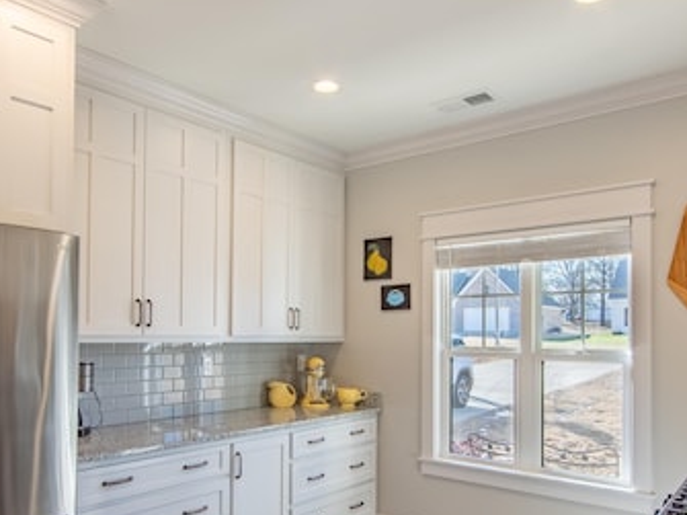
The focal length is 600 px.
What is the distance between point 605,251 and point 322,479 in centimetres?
208

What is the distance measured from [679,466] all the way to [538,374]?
2.77 ft

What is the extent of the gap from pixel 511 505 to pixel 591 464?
523mm

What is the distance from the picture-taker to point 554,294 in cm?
348

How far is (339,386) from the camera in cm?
424

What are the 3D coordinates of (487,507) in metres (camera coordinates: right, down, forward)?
(0.87, 1.52, 3.49)

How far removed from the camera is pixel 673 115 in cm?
313

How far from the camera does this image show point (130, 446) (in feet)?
8.34

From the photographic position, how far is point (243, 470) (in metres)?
3.03

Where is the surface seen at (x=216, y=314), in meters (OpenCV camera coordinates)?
(-0.72, 0.34, 3.35)

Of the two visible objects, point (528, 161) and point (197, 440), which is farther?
point (528, 161)

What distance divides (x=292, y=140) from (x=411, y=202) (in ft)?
2.87

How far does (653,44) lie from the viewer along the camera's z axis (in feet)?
9.11

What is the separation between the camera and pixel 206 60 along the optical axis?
9.63 feet

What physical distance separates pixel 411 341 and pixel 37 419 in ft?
8.13

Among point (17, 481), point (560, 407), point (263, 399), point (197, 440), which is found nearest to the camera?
point (17, 481)

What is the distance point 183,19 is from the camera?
2.57m

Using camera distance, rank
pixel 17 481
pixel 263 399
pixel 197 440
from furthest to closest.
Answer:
1. pixel 263 399
2. pixel 197 440
3. pixel 17 481

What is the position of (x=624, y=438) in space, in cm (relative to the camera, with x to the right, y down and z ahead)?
(149, 97, 313)

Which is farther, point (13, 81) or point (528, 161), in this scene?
point (528, 161)

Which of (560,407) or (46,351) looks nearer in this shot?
(46,351)

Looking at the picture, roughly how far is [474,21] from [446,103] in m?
0.86

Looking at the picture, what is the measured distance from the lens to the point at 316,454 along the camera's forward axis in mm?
3498
